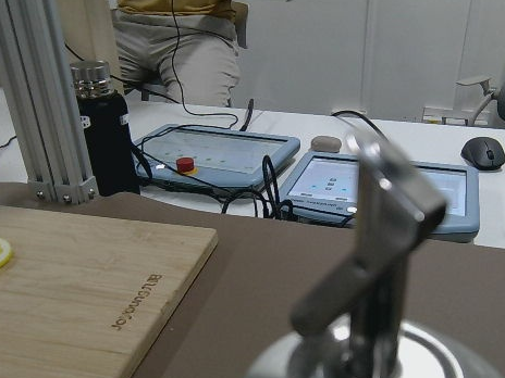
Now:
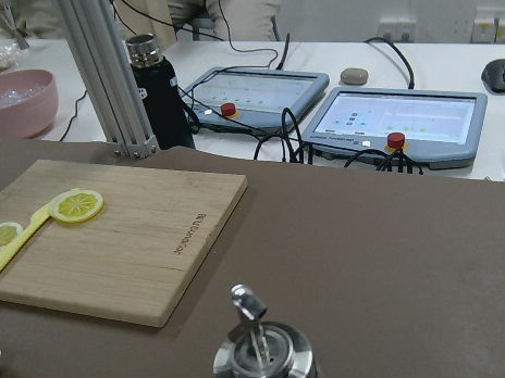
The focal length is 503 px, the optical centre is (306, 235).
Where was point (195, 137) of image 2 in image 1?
[142, 193]
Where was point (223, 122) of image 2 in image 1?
[178, 178]
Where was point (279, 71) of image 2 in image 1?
[243, 132]
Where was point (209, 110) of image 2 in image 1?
[162, 164]
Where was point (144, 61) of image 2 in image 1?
[90, 90]
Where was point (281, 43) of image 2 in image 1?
[242, 110]
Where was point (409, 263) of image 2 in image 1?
hidden
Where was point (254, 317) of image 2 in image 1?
moved
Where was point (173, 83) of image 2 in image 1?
[124, 120]
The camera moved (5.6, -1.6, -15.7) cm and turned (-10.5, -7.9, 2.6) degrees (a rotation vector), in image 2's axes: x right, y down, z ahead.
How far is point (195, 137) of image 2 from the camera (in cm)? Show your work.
Match in image 1: (142, 193)
Lens distortion: small
Without the rotation = (142, 193) rotated by (10.5, 7.9, -2.6) degrees = (208, 107)
Disparity in y = 107 - 137 = -30 px
Pixels from centre = 107 - 235 = -128 px
Depth = (focal length × move down - pixels from centre × move ahead) / disparity = (503 × (-1.6) - (-128) × (-15.7)) / (-30) = (-804.8 - 2009.6) / (-30) = -2814.4 / (-30) = 93.8 cm
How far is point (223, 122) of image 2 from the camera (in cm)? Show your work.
Match in image 1: (178, 178)
Lens distortion: small
Without the rotation = (178, 178) rotated by (10.5, 7.9, -2.6) degrees = (242, 89)
Disparity in y = 89 - 122 = -33 px
Pixels from centre = 89 - 235 = -146 px
Depth = (focal length × move down - pixels from centre × move ahead) / disparity = (503 × (-1.6) - (-146) × (-15.7)) / (-33) = (-804.8 - 2292.2) / (-33) = -3097 / (-33) = 93.8 cm
